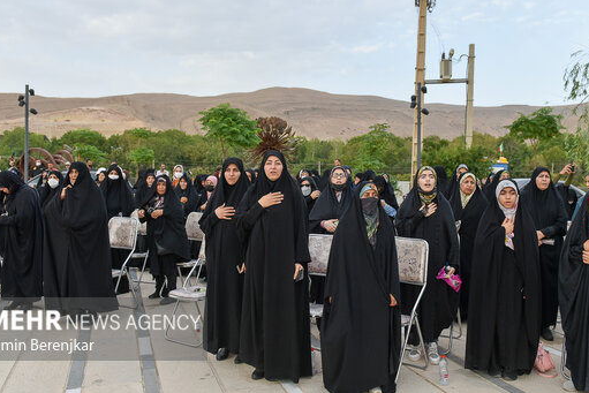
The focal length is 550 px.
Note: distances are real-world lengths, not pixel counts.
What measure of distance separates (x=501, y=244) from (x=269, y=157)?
2.16 m

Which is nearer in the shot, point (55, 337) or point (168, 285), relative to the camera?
point (55, 337)

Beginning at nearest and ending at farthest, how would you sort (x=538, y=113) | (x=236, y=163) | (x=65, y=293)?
1. (x=236, y=163)
2. (x=65, y=293)
3. (x=538, y=113)

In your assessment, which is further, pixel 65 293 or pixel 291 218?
pixel 65 293

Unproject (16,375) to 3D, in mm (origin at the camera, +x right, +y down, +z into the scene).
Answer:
(-2345, 1509, 4758)

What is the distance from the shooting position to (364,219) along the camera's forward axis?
173 inches

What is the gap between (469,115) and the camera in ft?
69.8

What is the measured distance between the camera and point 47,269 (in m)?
6.49

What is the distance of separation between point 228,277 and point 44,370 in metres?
1.75

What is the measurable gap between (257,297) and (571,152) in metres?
4.53

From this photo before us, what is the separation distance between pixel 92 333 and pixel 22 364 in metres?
1.05

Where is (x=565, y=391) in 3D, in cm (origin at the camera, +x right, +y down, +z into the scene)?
(219, 158, 444)

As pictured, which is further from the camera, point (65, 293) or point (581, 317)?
point (65, 293)

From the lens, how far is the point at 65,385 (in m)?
4.52

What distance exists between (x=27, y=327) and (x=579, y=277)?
5636 mm

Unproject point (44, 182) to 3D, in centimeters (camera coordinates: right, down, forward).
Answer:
(-466, -26, 1044)

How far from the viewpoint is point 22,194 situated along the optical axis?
270 inches

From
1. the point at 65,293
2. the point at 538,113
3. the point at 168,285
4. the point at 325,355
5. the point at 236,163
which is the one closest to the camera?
the point at 325,355

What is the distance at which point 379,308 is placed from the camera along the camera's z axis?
4304 mm

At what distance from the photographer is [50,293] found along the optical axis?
646 centimetres

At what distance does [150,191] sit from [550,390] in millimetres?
5679

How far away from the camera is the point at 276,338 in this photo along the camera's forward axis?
4571mm

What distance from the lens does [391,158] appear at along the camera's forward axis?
130 feet
